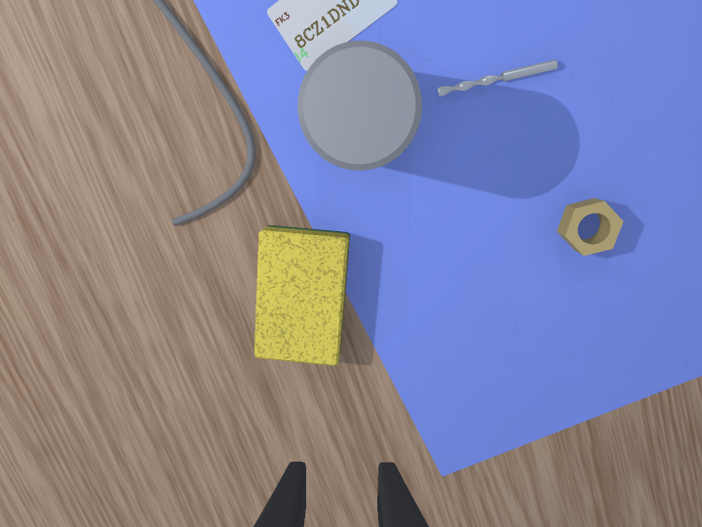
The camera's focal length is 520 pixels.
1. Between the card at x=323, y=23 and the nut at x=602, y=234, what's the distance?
10.7 inches.
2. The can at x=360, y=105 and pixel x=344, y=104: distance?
0.4 inches.
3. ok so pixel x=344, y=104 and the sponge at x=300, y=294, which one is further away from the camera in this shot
The sponge at x=300, y=294.
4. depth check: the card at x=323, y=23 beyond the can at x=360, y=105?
Yep.
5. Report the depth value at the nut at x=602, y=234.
16.2 inches.
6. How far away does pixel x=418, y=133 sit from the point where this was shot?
16.2 inches.
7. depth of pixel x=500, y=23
15.3 inches.
